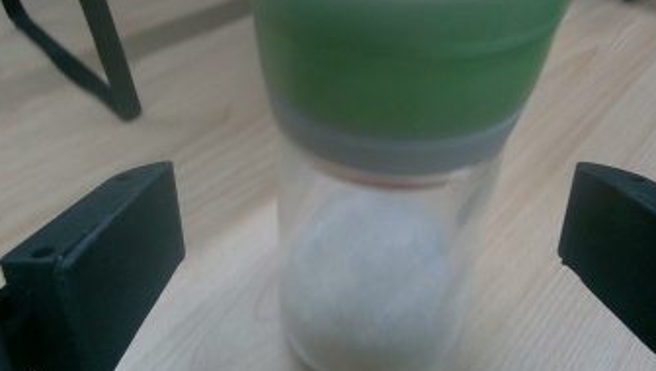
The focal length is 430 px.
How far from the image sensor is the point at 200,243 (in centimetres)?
19.4

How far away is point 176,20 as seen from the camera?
1.032ft

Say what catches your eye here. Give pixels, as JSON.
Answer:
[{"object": "clear jar", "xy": [383, 237]}]

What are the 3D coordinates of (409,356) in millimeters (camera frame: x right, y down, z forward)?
(28, 59, 145)

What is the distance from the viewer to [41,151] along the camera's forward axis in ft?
0.75

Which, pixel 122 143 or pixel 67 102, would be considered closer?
pixel 122 143

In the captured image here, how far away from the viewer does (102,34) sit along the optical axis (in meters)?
0.22

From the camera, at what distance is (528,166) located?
227 mm

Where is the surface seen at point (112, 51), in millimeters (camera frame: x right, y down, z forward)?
(-113, -70, 223)

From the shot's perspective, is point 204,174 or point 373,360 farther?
point 204,174

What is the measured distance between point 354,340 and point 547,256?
0.354 feet

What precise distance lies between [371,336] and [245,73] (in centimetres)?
19.5

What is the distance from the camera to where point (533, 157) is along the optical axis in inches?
9.15

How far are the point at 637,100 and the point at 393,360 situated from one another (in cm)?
24.5

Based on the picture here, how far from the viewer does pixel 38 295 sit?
62mm

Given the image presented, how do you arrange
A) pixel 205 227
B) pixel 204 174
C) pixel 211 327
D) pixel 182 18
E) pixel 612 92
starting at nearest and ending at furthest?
pixel 211 327 < pixel 205 227 < pixel 204 174 < pixel 612 92 < pixel 182 18

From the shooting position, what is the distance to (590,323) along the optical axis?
0.17 meters

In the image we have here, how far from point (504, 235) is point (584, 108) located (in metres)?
0.12
